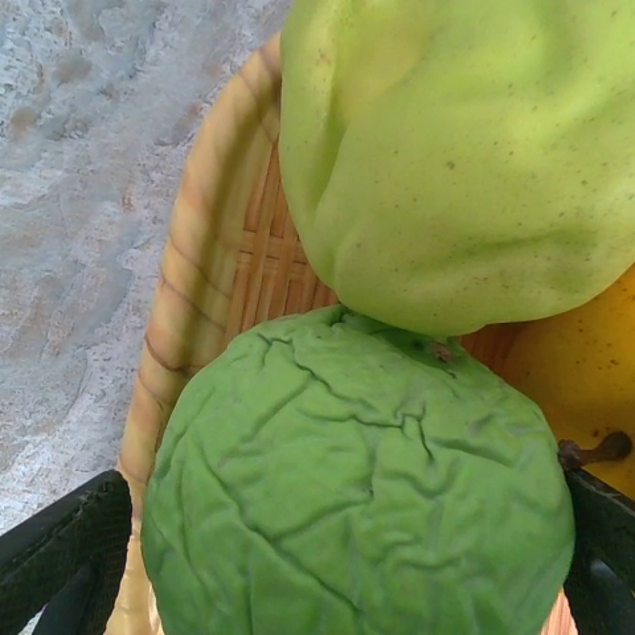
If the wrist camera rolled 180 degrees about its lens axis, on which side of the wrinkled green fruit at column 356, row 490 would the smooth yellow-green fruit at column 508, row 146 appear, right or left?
Left.
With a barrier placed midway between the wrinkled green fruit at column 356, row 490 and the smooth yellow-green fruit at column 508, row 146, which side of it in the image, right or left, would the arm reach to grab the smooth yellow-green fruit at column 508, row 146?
Right.
